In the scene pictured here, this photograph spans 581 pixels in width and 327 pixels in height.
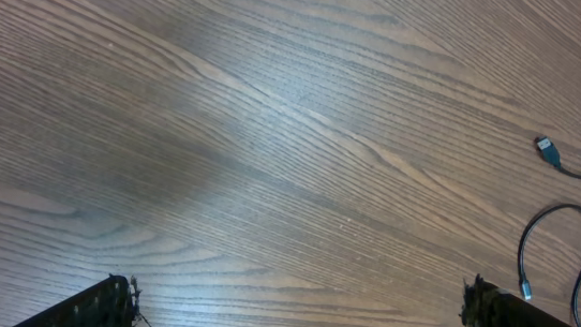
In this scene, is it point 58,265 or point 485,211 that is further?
point 485,211

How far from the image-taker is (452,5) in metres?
0.357

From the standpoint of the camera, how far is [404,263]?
0.398 meters

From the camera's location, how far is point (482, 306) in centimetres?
8.9

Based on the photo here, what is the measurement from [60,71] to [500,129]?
44.6 cm

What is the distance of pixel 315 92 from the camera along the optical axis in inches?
13.32

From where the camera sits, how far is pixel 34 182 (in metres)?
0.294

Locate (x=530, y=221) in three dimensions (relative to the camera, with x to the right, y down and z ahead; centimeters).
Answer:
(31.2, 7.5, 43.5)

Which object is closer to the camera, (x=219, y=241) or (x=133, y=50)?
(x=133, y=50)

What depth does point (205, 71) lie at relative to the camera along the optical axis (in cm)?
31.1

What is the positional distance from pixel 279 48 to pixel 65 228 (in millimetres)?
246

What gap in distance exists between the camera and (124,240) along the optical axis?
31.9cm

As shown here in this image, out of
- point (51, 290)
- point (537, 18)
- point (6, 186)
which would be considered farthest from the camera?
point (537, 18)

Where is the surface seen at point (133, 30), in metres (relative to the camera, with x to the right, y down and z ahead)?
(-0.128, -0.109, 0.292)

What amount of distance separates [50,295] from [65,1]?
0.248m

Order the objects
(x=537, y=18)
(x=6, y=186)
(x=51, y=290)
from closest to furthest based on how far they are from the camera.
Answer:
(x=6, y=186)
(x=51, y=290)
(x=537, y=18)

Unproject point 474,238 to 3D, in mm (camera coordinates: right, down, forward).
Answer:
(227, 93, 417)

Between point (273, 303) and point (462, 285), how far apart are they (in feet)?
0.797

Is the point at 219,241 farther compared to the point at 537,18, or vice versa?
the point at 537,18

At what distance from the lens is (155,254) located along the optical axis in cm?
32.8

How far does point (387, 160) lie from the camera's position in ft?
1.212

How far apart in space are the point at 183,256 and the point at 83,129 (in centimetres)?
14.3
